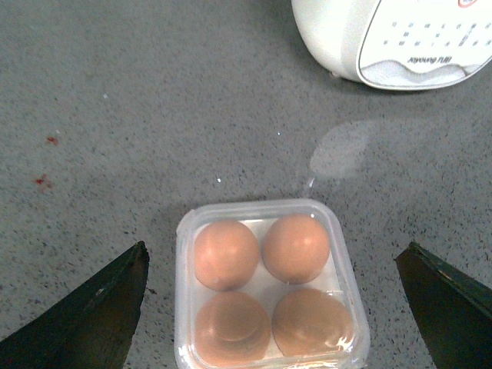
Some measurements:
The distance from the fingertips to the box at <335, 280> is nine centimetres.
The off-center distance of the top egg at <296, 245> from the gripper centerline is two centimetres to the right.
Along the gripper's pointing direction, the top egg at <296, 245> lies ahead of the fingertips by six centimetres.
